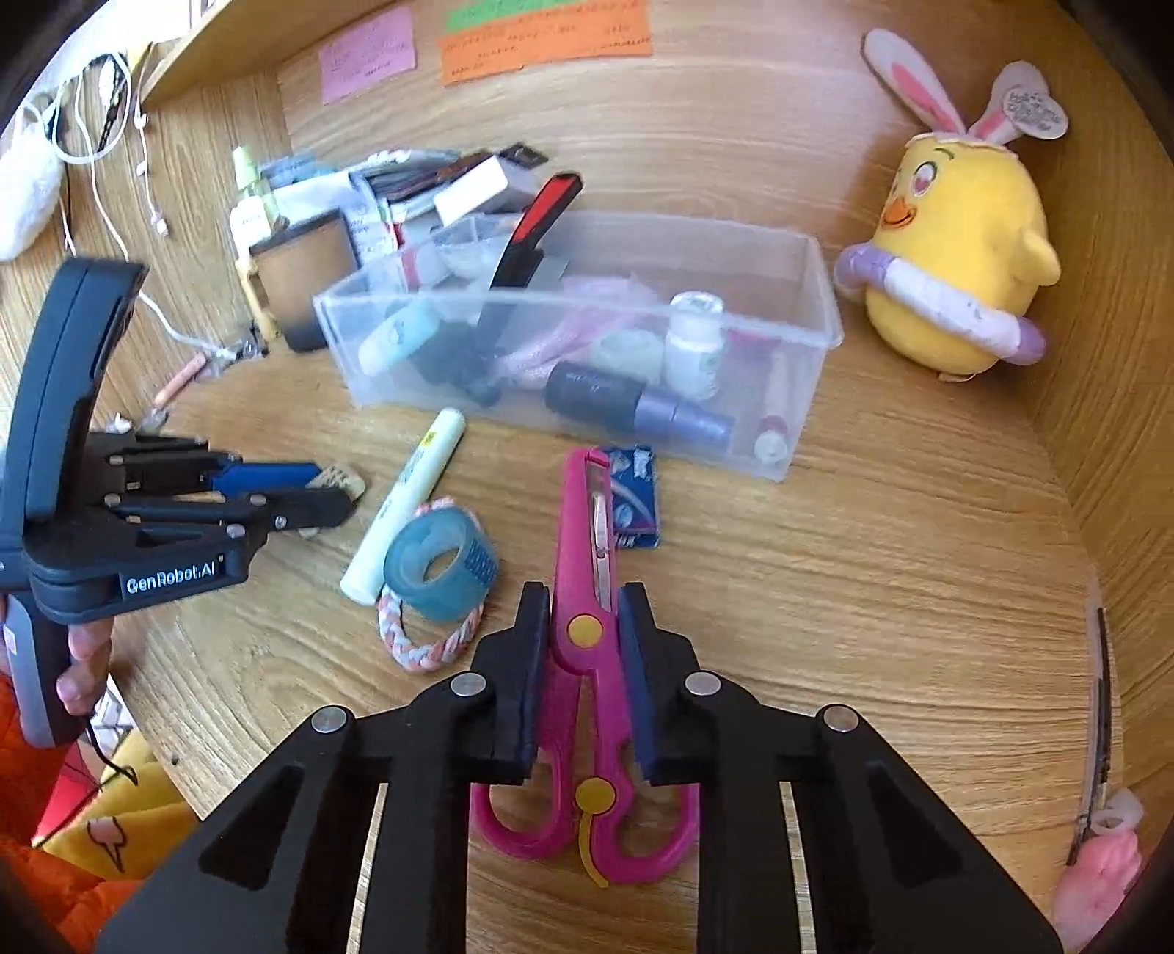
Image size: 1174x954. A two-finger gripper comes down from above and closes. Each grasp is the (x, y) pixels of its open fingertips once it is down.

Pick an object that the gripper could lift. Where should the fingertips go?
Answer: [[382, 495], [518, 597]]

